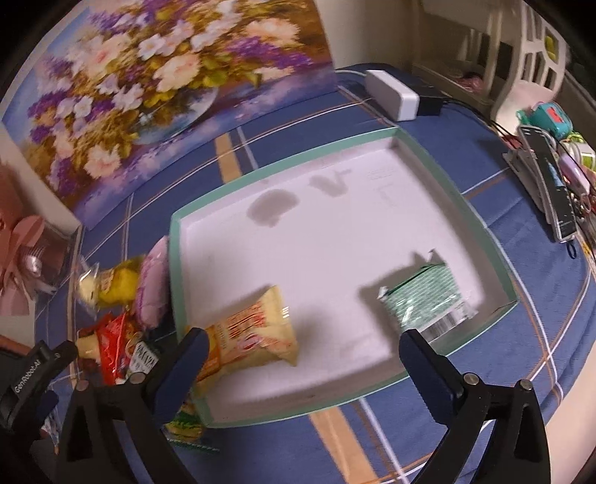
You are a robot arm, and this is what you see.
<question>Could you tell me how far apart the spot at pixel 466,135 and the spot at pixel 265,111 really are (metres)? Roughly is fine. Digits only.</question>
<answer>0.33</answer>
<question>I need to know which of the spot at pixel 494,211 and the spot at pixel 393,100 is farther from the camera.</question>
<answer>spot at pixel 393,100</answer>
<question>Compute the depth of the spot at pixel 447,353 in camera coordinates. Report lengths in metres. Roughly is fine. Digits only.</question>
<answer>0.14</answer>
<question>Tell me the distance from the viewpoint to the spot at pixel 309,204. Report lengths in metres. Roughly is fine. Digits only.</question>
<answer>0.24</answer>
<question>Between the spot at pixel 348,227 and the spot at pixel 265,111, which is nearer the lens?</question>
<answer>spot at pixel 348,227</answer>
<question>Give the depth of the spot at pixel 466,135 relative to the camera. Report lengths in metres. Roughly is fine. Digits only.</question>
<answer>0.24</answer>
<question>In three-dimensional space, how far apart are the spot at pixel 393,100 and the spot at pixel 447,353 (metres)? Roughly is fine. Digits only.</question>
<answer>0.32</answer>
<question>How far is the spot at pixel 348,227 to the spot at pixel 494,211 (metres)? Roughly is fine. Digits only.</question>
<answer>0.18</answer>
